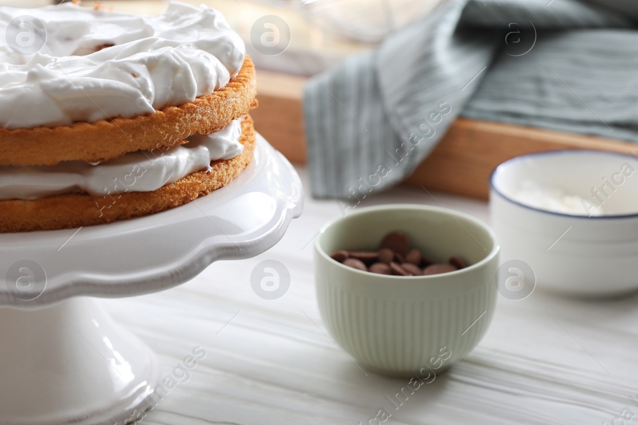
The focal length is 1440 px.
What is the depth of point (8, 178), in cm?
67.6
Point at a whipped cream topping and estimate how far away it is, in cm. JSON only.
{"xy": [7, 62], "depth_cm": 74.6}
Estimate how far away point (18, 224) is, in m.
0.679
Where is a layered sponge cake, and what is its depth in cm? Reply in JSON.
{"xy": [10, 112], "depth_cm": 66.7}
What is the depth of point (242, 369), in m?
0.840
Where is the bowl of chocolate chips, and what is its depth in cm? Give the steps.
Position in the image: (407, 285)
Opposite edges: (315, 283), (495, 288)
Apparent span = √((495 - 315)² + (288 - 283)²) = 180 px
True span ≈ 10.1 cm
Distance = focal length · true span / apparent span = 1440 · 10.1 / 180 = 80.8 cm
